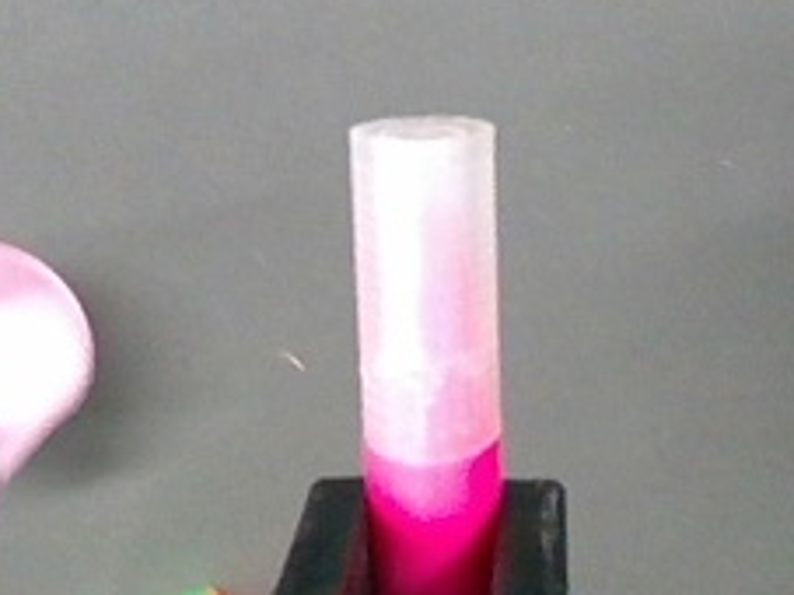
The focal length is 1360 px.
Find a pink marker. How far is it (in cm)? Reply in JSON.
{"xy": [424, 176], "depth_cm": 14.5}
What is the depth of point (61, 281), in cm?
54.1
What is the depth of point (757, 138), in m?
0.505
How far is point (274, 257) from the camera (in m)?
0.532
